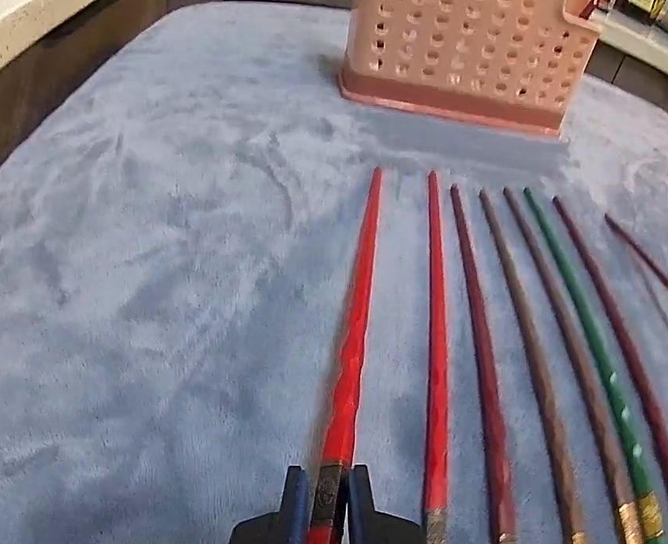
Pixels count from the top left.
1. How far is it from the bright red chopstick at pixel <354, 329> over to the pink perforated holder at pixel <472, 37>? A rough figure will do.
about 24 centimeters
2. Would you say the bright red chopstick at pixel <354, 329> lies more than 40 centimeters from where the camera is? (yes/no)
no
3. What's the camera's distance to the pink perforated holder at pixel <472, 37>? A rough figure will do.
about 30 centimeters
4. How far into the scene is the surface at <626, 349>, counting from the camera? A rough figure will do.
about 21 centimeters
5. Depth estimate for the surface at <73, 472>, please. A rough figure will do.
about 14 centimeters
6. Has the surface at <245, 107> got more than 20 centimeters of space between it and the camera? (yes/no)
yes
